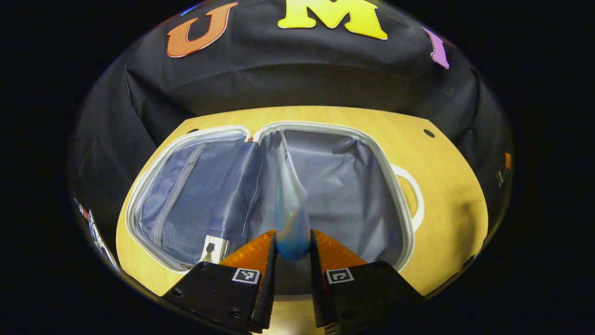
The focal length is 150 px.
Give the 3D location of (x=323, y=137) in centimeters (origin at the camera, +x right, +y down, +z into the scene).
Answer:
(4.9, -6.6, 26.5)

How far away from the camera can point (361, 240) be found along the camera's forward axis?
0.16 meters

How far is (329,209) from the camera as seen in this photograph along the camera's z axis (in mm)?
209

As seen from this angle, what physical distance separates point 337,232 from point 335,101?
44.7 cm

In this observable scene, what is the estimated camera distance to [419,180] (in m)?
0.24

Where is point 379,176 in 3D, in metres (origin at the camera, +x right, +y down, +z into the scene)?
(0.122, 0.012, 0.194)

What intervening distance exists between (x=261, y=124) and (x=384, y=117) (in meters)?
0.41

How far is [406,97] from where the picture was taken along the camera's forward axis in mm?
383

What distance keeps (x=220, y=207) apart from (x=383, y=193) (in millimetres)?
207

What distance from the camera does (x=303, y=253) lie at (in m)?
0.11

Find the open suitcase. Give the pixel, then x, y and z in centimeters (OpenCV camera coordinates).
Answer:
(325, 186), at (4.7, 3.2, 23.7)

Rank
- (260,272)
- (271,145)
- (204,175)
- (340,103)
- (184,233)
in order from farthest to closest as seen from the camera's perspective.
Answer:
(340,103) → (271,145) → (204,175) → (184,233) → (260,272)

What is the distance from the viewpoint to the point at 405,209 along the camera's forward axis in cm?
13.5

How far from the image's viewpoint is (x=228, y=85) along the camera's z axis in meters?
0.37

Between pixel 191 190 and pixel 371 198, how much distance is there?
10.82 inches

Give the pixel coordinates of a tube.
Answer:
(289,204)

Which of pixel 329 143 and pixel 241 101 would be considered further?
pixel 241 101

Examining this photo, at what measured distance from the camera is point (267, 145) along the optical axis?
0.838 feet
